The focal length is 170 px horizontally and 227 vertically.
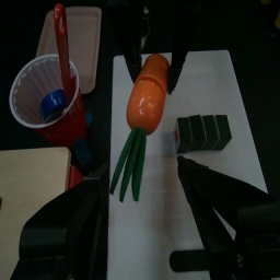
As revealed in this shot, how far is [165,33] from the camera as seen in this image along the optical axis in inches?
17.26

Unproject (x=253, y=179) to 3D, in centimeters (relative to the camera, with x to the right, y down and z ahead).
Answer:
(20.3, 5.2, 30.6)

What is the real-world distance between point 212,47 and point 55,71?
35.3 centimetres

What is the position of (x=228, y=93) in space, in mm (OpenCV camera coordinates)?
(188, -77, 367)

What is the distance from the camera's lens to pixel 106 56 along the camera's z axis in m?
0.408

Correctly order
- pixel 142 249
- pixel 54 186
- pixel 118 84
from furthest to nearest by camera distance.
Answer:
1. pixel 118 84
2. pixel 142 249
3. pixel 54 186

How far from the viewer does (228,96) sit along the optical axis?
0.364 meters

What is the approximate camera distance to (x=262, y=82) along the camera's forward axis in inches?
14.96

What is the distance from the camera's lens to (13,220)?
186 millimetres

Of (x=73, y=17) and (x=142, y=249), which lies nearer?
(x=142, y=249)

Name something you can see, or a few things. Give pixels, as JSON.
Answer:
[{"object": "green leaf", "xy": [130, 171]}]

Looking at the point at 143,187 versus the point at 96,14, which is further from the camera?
the point at 96,14

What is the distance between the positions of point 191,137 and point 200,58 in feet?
0.602

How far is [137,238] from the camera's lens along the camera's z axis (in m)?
0.276

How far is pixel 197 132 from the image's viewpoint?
0.295 metres

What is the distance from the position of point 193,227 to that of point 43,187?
225mm

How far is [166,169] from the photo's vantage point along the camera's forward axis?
0.312m

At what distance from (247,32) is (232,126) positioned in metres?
0.221
